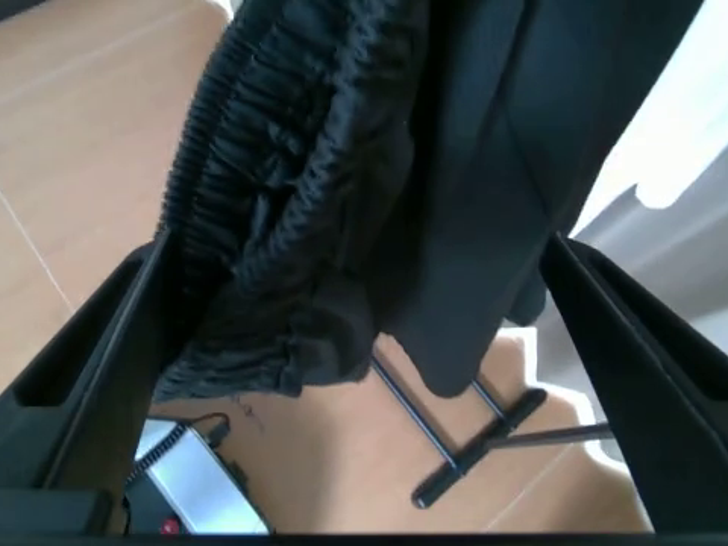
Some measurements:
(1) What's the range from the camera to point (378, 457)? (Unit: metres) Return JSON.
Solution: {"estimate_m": 1.093}
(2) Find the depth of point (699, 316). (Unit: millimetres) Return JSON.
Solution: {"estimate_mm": 718}
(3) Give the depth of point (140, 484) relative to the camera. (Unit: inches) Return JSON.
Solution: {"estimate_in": 30.7}
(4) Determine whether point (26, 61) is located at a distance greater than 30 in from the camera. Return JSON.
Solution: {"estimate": true}
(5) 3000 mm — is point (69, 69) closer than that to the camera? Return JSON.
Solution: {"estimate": true}
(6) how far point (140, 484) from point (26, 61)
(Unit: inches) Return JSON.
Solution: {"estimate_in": 50.3}
